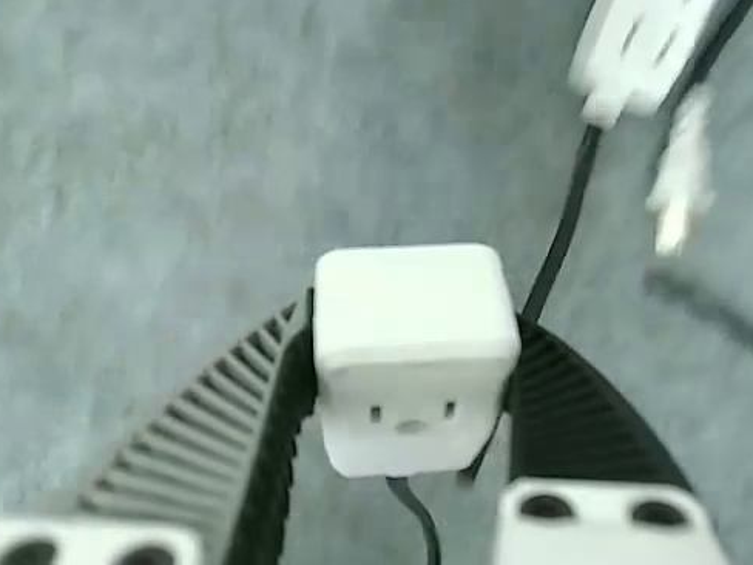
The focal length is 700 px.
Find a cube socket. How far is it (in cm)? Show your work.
Location: (411, 355)
Opposite edges: (315, 366), (517, 356)
Size in the image = sqrt((517 - 315)^2 + (366 - 356)^2) = 202 px
Actual size: about 3.1 cm
Distance = focal length * actual size / size in the image = 700 * 3.1 / 202 = 10.7 cm
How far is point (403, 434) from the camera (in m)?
0.12
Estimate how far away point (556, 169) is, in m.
0.22
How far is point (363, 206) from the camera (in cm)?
22.1
